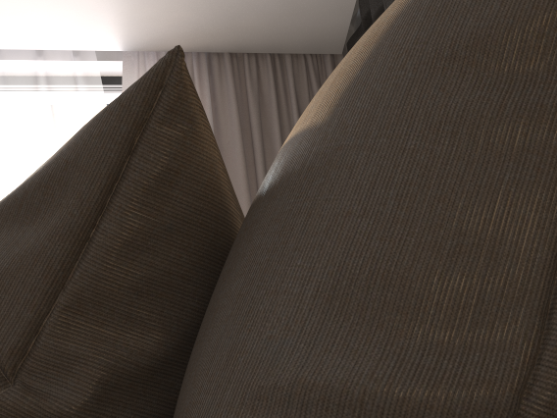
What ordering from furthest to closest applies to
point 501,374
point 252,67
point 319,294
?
point 252,67
point 319,294
point 501,374

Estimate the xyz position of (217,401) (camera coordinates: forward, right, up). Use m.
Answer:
(0.46, -0.03, -0.10)

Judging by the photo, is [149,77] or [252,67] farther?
[252,67]

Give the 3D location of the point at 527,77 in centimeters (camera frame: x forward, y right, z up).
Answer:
(45, 13, 7)

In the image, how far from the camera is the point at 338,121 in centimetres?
51

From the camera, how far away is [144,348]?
62 centimetres

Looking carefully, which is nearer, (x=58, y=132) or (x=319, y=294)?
(x=319, y=294)

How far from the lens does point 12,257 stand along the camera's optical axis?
0.63 meters

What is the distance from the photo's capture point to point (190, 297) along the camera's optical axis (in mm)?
634

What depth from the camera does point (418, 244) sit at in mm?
434

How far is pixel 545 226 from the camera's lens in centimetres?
42

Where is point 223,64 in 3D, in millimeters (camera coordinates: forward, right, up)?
(3816, -237, 630)

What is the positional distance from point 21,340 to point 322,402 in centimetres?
27

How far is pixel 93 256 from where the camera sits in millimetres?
606

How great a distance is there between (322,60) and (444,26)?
3533 millimetres

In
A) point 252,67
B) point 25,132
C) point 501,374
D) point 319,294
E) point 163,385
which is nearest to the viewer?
point 501,374

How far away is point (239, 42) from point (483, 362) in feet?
11.3

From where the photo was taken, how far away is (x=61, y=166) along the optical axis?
2.05 ft

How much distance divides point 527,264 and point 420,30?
155 millimetres

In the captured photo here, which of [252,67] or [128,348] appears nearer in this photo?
[128,348]

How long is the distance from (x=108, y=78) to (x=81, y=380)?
343 centimetres

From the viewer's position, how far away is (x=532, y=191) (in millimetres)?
424

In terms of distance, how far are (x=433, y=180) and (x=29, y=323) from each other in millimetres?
305
